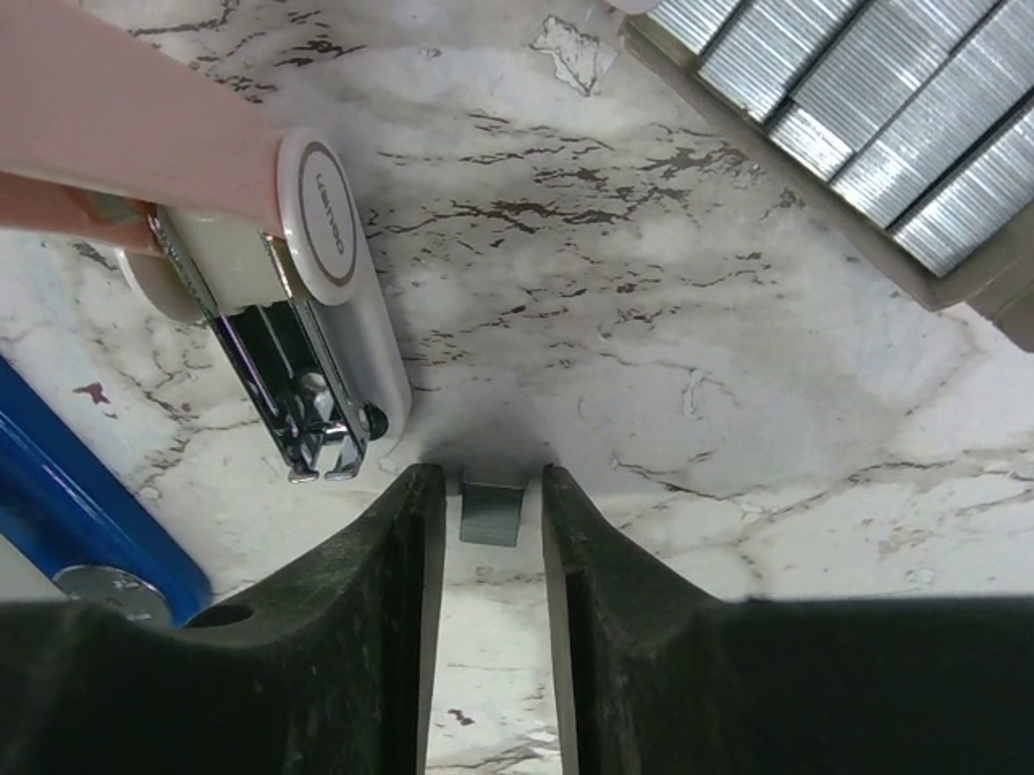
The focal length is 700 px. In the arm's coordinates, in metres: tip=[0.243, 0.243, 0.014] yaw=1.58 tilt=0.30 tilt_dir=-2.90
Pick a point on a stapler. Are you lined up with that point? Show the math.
Stapler: pixel (34, 128)
Spot straight below the gripper: (491, 479)
Gap right in the image ≈ -0.026 m
Gap up in the image ≈ 0.086 m
Image right, in the arm's axes = (cos(yaw), sin(yaw)) = (cos(1.58), sin(1.58)) = (-0.009, 1.000)
Image up, in the arm's axes = (-sin(yaw), cos(yaw)) = (-1.000, -0.009)
Move = gap right * image right + gap up * image up = -0.026 * (-0.009, 1.000) + 0.086 * (-1.000, -0.009) = (-0.086, -0.027) m
Target = tip + move = (0.243, 0.243) + (-0.086, -0.027) = (0.157, 0.216) m
Distance to move = sqrt((-0.086)^2 + (-0.027)^2) = 0.090 m
Lined up (within 0.02 m)? 0.090 >= 0.02, so no
